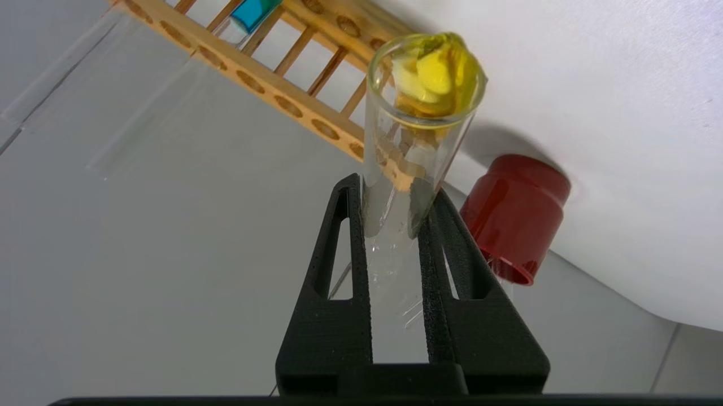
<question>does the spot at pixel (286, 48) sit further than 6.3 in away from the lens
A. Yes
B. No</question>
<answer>A</answer>
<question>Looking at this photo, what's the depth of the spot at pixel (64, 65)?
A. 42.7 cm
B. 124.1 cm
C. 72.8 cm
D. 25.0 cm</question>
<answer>A</answer>
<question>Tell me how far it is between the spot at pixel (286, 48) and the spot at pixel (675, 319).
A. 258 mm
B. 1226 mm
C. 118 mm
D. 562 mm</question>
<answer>D</answer>
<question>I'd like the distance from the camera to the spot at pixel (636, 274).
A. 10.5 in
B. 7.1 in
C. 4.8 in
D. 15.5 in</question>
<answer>D</answer>
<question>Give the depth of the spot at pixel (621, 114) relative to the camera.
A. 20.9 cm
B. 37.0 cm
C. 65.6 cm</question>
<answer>A</answer>
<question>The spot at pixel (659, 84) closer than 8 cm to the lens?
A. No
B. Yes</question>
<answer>A</answer>
